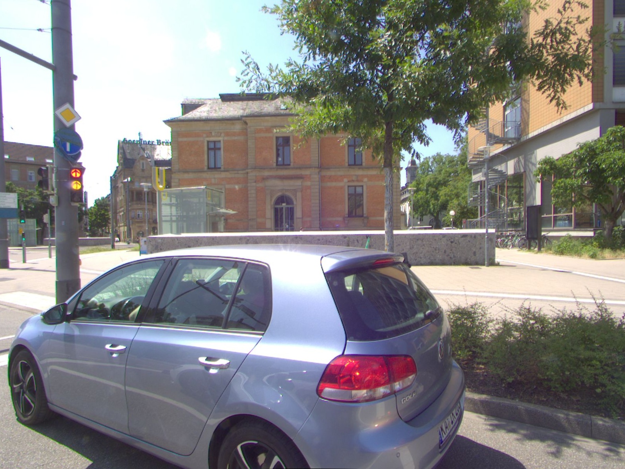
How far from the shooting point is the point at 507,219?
28.8 m

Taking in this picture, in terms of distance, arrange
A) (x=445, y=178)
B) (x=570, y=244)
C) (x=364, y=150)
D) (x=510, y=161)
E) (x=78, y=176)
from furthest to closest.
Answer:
(x=445, y=178) → (x=510, y=161) → (x=570, y=244) → (x=78, y=176) → (x=364, y=150)

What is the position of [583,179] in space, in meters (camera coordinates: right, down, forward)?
(13.56, -2.65, 19.39)

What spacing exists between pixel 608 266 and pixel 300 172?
74.3ft

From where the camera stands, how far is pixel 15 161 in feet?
243

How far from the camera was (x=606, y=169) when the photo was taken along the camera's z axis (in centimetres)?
1792

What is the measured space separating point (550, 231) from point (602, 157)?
25.5ft

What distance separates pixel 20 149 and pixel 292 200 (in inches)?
2746

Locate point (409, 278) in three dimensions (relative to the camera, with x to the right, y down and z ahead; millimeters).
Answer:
(691, 301, 2726)

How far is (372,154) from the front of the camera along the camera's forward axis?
5.33 meters

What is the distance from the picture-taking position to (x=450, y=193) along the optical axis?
65488 millimetres

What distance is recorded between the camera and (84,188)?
9114 mm

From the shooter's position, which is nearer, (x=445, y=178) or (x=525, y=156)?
(x=525, y=156)

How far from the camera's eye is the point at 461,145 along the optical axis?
5.22 meters

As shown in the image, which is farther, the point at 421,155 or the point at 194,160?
the point at 194,160

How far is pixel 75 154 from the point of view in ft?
29.9

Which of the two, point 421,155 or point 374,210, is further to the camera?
point 374,210

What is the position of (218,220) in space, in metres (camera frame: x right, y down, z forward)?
(-6.44, -0.91, 26.14)

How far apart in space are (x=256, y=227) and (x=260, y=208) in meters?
1.66

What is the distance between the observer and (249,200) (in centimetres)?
3290

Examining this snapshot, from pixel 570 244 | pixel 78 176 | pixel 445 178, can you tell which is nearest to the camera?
pixel 78 176

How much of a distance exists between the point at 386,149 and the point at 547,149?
25840 mm

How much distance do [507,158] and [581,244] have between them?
12956 mm
